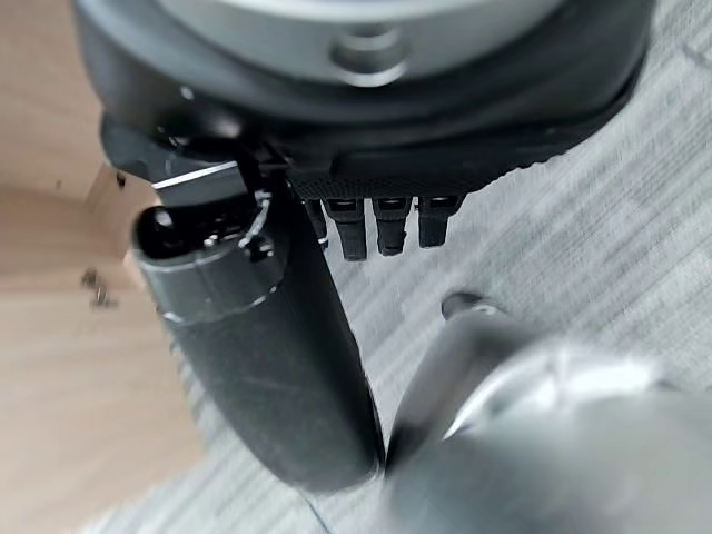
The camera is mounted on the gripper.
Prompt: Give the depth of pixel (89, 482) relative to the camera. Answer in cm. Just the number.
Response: 59.2

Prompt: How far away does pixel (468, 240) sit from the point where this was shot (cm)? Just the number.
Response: 58.0

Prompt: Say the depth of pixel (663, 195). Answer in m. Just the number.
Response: 0.460

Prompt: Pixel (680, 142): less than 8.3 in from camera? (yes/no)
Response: No.

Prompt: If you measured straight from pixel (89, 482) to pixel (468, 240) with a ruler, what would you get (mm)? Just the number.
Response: 781

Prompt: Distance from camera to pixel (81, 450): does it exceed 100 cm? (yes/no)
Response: No.

